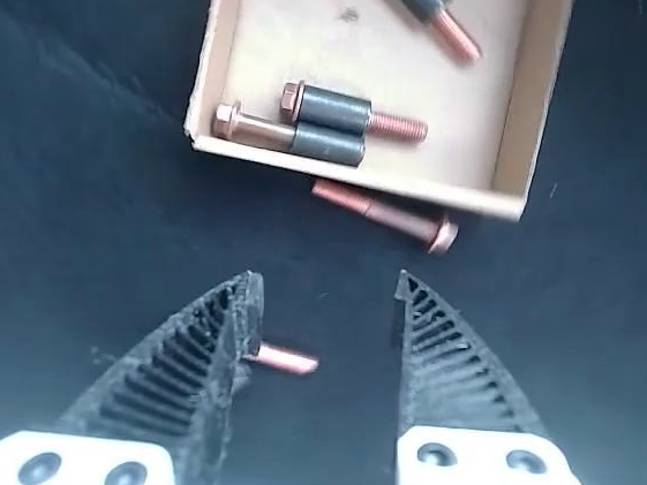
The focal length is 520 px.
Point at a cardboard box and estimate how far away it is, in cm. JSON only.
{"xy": [292, 21], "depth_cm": 26.5}
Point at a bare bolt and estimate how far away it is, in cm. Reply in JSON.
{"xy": [384, 216], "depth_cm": 26.9}
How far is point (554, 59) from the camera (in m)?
0.249
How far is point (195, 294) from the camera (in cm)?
27.7
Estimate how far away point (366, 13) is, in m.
0.266
